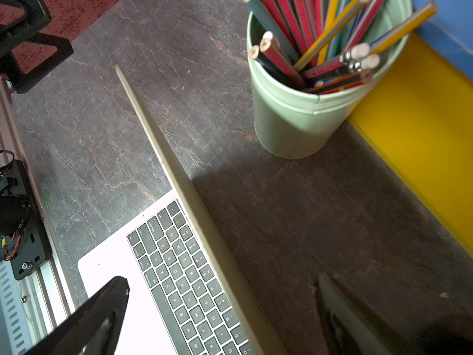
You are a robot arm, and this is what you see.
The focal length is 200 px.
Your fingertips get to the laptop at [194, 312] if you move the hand 31 millimeters to the left, 182 millimeters down and 95 millimeters forward.
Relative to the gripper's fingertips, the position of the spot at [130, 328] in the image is lower.
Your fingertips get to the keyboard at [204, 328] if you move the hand 18 millimeters to the left, 193 millimeters down and 83 millimeters forward.
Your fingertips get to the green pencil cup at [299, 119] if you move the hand 64 millimeters to the right, 53 millimeters up and 98 millimeters forward.
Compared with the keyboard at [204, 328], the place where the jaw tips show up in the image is higher.
